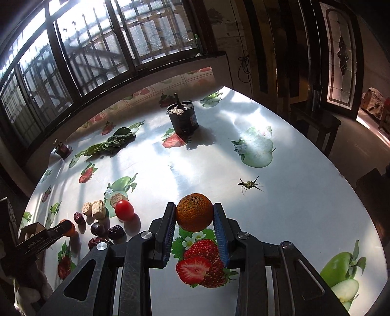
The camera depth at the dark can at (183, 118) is 11.8 in.
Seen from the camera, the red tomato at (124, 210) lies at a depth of 7.5 in.
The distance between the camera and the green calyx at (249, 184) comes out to 7.7 in.
